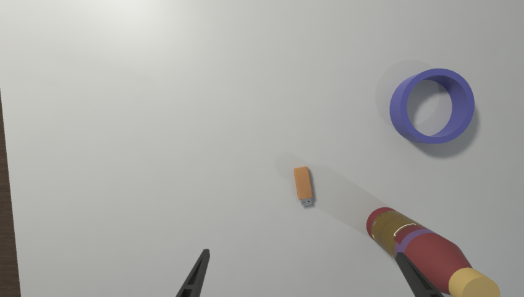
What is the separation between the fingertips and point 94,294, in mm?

The gap is 353 mm.

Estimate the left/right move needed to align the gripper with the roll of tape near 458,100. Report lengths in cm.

Looks like 22.5 cm to the right.

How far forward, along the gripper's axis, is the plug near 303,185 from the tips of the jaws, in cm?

The plug near 303,185: 17.1 cm.

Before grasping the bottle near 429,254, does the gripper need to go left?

Nope

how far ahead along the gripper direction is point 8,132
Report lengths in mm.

188 mm more.

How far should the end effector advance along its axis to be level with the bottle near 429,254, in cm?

Around 6.7 cm forward.

